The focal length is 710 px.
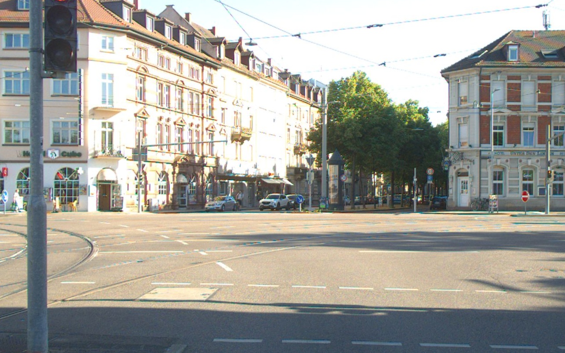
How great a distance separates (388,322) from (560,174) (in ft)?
176

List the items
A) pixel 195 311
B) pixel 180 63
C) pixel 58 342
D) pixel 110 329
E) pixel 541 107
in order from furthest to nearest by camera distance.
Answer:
pixel 180 63 > pixel 541 107 > pixel 195 311 > pixel 110 329 > pixel 58 342

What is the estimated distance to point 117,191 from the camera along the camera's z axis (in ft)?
196

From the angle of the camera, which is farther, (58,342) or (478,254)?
(478,254)

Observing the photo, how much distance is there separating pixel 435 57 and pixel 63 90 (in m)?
42.9

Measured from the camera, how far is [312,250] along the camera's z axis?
55.1ft

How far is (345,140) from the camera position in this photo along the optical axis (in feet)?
221

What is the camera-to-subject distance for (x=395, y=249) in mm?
17088

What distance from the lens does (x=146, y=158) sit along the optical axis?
5897 centimetres

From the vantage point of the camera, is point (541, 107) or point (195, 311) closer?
point (195, 311)

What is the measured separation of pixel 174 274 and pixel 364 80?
59820 mm

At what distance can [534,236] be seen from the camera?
2157 centimetres

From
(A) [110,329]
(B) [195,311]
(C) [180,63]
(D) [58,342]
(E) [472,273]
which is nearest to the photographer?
(D) [58,342]

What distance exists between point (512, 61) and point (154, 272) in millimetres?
50755

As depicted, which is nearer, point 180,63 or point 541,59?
point 541,59

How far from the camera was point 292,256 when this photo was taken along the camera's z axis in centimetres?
1532

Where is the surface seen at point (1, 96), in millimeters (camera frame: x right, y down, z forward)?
(-22485, -6110, 58816)

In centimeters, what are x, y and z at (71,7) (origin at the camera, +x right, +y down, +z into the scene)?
(-182, -139, 629)

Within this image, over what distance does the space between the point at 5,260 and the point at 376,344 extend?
1016 cm

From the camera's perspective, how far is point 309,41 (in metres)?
20.0

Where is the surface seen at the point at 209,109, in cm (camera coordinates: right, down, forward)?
(-764, -676, 7584)

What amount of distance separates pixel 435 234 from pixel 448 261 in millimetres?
7840

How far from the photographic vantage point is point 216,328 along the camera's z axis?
7641 millimetres
